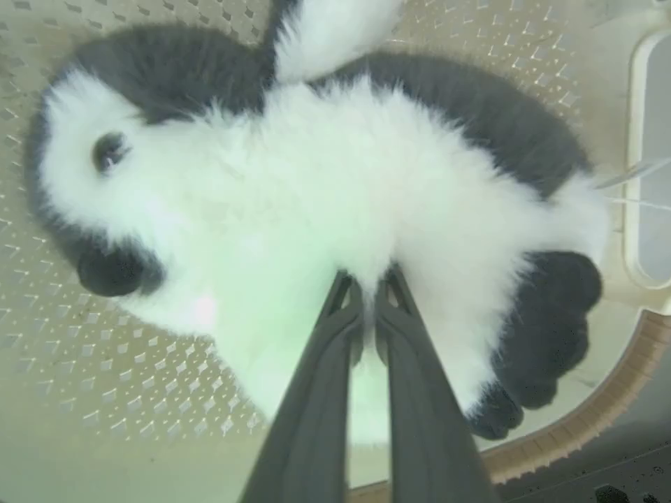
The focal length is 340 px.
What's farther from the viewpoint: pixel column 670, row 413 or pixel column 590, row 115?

pixel column 670, row 413

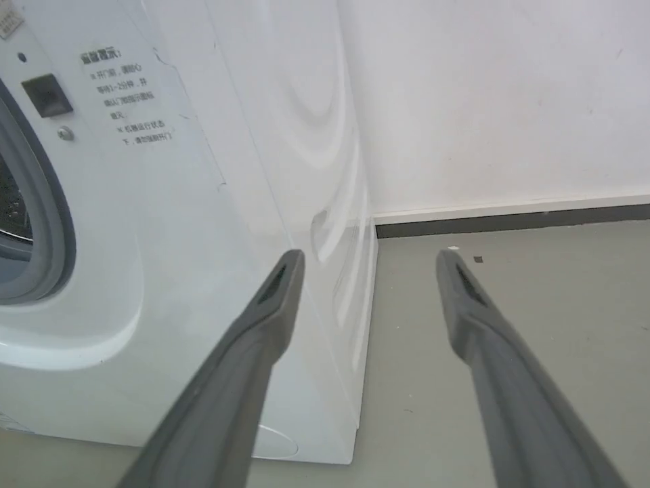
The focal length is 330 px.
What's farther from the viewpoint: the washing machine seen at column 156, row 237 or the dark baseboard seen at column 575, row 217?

dark baseboard

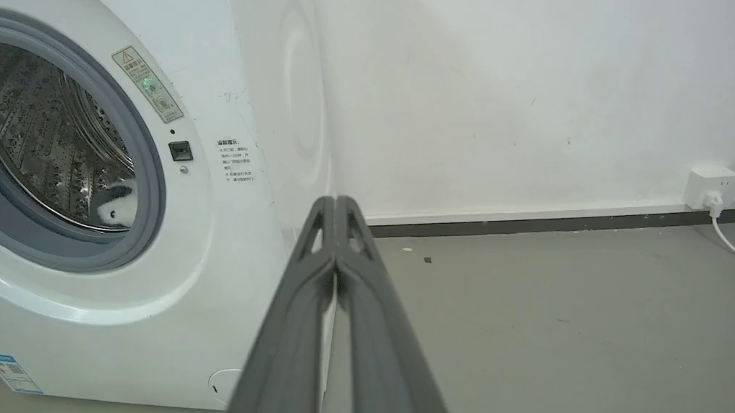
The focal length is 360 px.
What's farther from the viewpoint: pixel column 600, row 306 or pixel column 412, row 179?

pixel column 412, row 179

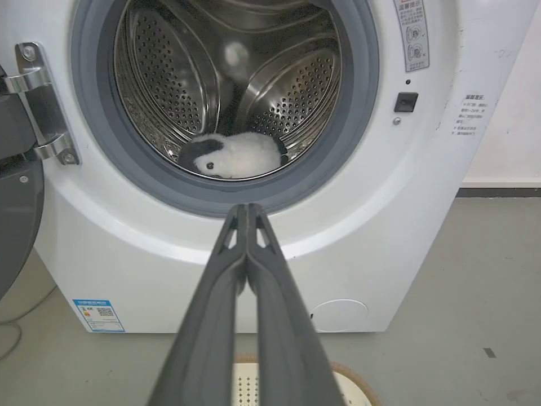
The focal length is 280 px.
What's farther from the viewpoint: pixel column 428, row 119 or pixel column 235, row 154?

pixel column 235, row 154

